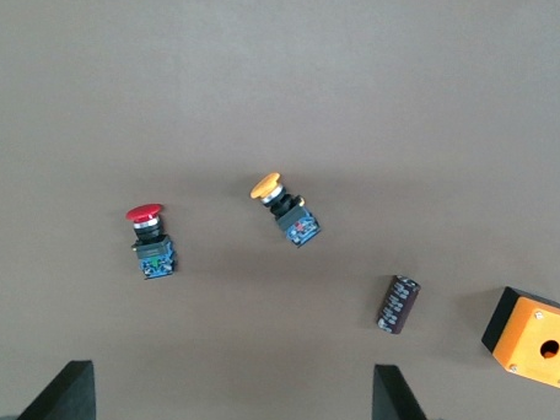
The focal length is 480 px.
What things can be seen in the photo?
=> A red push button, a yellow push button, a small dark cylinder with pale markings, and part of an orange and black box are on a grey surface, with two dark gripper fingers at the bottom edge.
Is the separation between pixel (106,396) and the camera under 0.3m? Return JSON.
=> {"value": false}
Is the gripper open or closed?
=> The gripper is open, with its two fingers spread apart.
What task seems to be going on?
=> Possibly picking up or sorting electrical parts.
